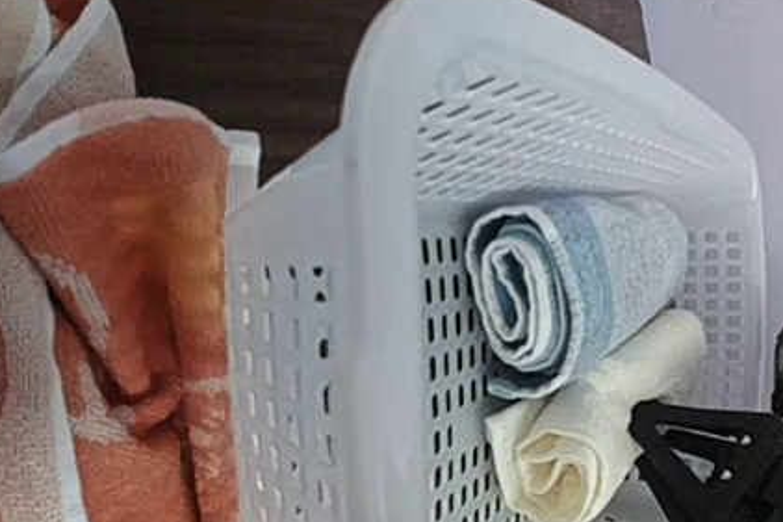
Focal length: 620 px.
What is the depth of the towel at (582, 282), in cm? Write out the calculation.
Actual size ≈ 7.1 cm
Edges: (566, 197), (597, 360)
Size in pixels = √((597 - 566)² + (360 - 197)²) = 166 px
Depth = focal length × actual size / size in pixels = 620 × 7.1 / 166 = 26.5 cm
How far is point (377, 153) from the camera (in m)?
0.086
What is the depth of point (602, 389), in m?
0.264
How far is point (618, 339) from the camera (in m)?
0.276
